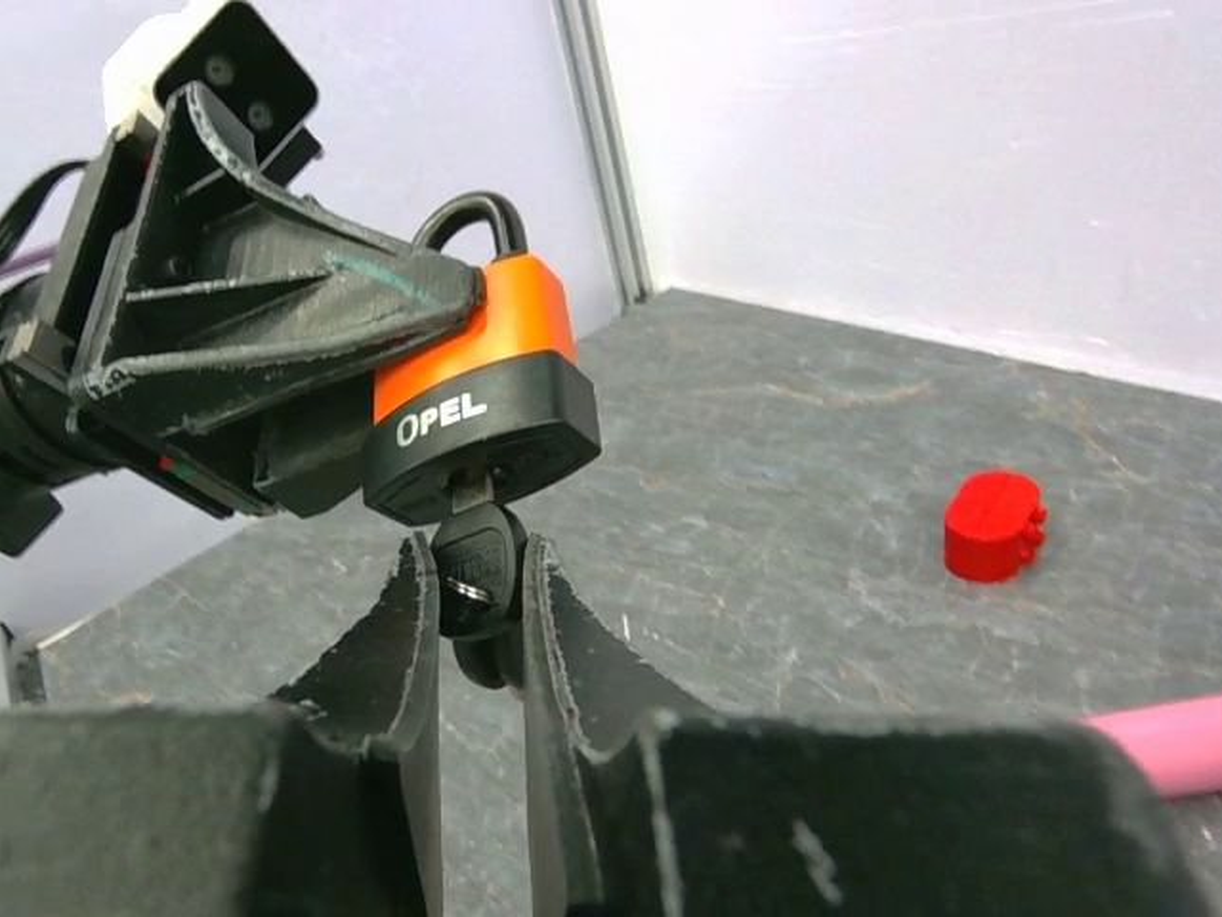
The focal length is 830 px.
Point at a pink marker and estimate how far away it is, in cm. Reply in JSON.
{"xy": [1219, 744], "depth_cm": 31.1}
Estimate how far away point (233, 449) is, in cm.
20.1
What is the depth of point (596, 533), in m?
0.577
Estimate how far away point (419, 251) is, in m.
0.164
